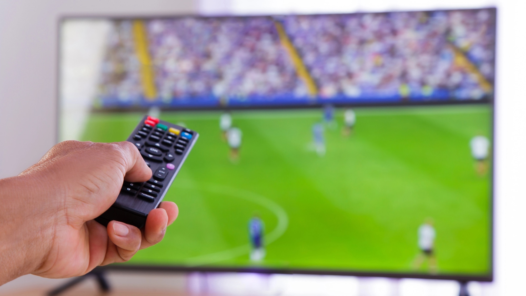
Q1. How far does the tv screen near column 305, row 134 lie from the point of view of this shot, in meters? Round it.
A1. I'd say 1.15 meters.

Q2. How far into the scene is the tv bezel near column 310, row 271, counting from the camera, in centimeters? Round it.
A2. Estimated at 113 centimeters.

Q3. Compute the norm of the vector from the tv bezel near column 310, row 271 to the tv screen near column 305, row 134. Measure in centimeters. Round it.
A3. Looks like 30 centimeters.

